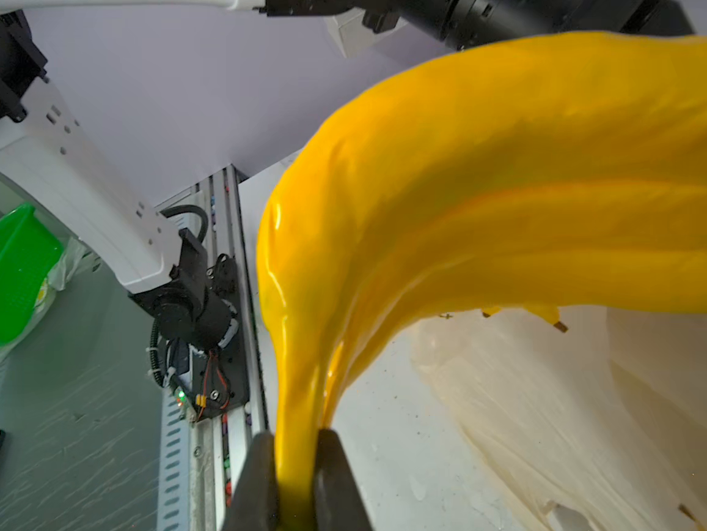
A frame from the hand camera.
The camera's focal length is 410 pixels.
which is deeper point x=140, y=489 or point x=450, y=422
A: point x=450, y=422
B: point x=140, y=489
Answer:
B
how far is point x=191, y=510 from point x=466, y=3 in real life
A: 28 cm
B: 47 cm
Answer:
B
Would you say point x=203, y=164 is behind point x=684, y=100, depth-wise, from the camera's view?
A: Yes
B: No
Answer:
A
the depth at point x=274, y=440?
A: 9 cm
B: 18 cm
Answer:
A
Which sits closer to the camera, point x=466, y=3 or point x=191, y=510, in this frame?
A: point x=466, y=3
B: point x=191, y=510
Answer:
A
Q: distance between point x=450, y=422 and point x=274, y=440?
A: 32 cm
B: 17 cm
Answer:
A
